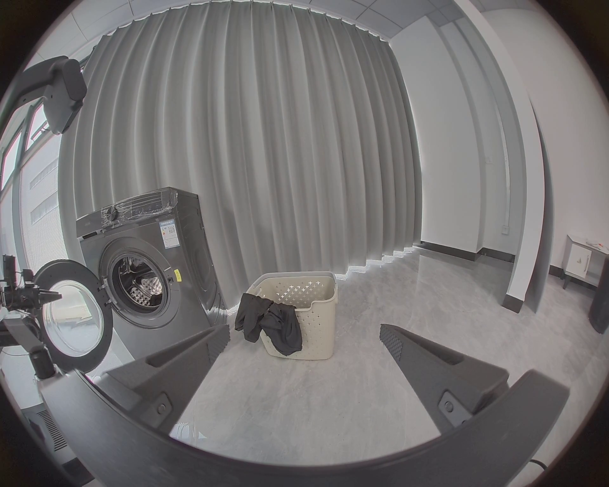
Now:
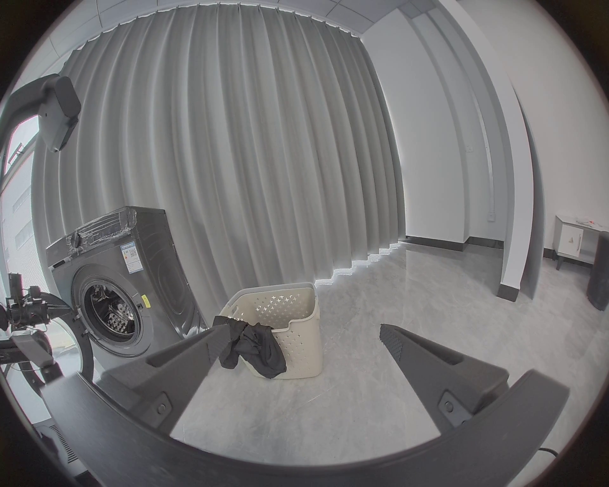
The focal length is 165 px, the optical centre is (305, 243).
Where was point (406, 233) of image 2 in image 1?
[421, 238]
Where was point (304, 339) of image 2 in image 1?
[322, 320]
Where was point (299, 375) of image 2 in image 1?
[311, 357]
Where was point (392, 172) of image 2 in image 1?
[412, 177]
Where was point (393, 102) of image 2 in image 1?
[418, 109]
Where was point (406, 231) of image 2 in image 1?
[421, 236]
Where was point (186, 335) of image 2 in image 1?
[207, 312]
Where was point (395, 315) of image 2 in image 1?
[404, 313]
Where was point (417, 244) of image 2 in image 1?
[431, 250]
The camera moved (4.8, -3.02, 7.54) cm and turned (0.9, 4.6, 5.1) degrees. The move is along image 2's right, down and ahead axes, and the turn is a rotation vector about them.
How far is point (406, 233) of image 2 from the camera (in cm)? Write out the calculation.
In image 1: (421, 238)
Lens distortion: too large to triangulate
Estimated depth ≈ 189.6 cm
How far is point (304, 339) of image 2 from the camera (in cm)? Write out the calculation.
In image 1: (322, 320)
Lens distortion: too large to triangulate
Estimated depth ≈ 51.1 cm
